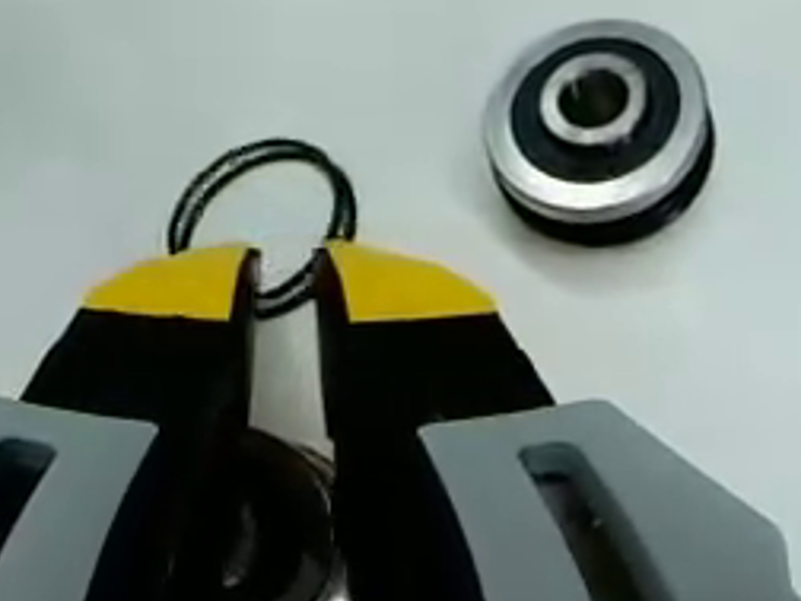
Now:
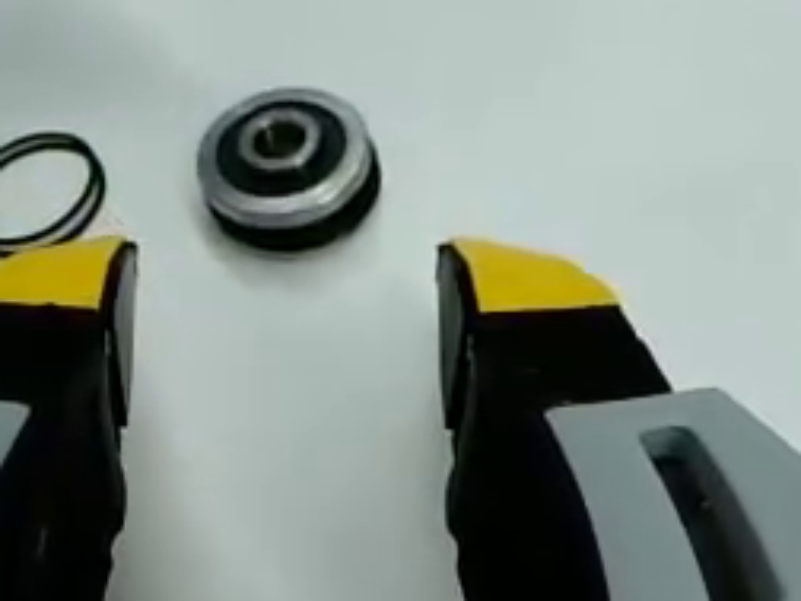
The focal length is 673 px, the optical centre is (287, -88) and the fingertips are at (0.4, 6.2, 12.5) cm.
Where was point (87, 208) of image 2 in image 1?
[340, 221]
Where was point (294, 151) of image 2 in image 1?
[615, 111]
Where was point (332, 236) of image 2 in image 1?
[671, 215]
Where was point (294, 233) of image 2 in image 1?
[629, 220]
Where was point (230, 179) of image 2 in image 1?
[534, 160]
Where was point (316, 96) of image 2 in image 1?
[621, 30]
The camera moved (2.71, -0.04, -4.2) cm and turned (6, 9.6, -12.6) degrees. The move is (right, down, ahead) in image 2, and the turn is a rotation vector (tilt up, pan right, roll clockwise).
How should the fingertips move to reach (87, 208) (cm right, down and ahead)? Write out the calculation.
Same point in image 1: (340, 221)
Lens distortion: too large to triangulate
Depth ≈ 16.3 cm
Right of the camera ≈ -5.4 cm
Down from the camera ≈ 8.0 cm
From the fingertips = (right, down, depth) − fingertips = (-5.4, 8.0, 16.3) − (0.4, 6.2, 12.5) = (-5.8, 1.8, 3.8) cm
Is that point where the fingertips would close? no
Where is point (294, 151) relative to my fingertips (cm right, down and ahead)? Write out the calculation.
Same point in image 1: (615, 111)
Lens distortion: too large to triangulate
Depth ≈ 15.1 cm
Right of the camera ≈ 0.2 cm
Down from the camera ≈ 5.6 cm
From the fingertips = (right, down, depth) − fingertips = (0.2, 5.6, 15.1) − (0.4, 6.2, 12.5) = (-0.2, -0.6, 2.6) cm
Is that point where the fingertips would close? no
